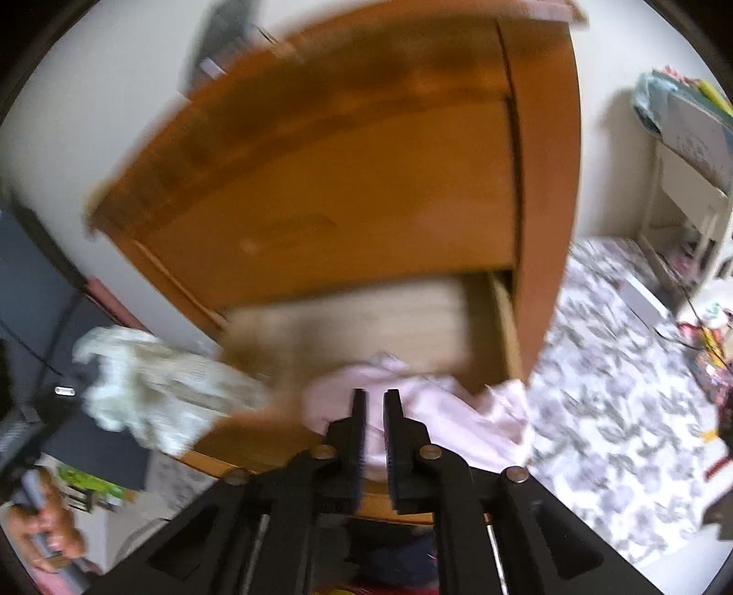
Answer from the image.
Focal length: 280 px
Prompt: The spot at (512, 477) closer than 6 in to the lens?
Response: yes

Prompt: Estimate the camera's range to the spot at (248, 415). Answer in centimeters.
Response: 33.9 cm

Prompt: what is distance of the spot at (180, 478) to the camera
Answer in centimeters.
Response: 51.0 cm

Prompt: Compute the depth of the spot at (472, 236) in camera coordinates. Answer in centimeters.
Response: 20.6 cm

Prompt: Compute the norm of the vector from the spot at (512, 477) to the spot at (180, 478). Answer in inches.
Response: 30.4 in

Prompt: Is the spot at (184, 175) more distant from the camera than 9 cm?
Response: yes

